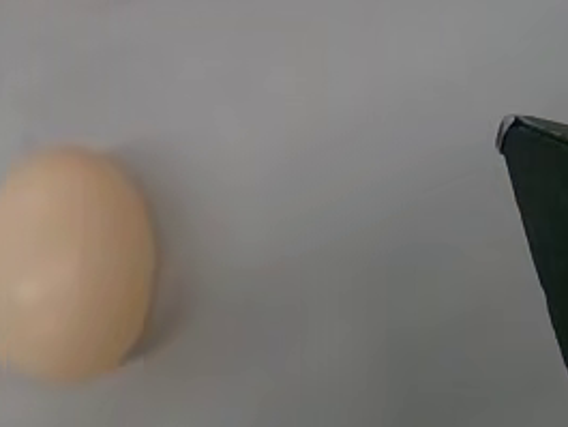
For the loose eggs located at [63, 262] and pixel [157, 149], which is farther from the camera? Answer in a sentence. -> Between pixel [157, 149] and the loose eggs located at [63, 262], the one that lies farther from the camera is pixel [157, 149].
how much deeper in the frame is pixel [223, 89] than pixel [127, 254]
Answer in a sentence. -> The depth gap between pixel [127, 254] and the farther pixel [223, 89] is 3.3 cm.
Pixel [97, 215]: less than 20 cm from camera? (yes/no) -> Yes.
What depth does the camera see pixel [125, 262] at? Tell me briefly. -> Pixel [125, 262] lies at roughly 16.0 cm from the camera.
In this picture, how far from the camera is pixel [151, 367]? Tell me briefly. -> Along the camera's viewing axis, pixel [151, 367] is 17.5 cm out.
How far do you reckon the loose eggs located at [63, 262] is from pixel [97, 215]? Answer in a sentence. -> The straight-line distance between the loose eggs located at [63, 262] and pixel [97, 215] is 1.1 cm.
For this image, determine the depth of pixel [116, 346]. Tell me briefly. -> The range from the camera to pixel [116, 346] is 16.2 cm.
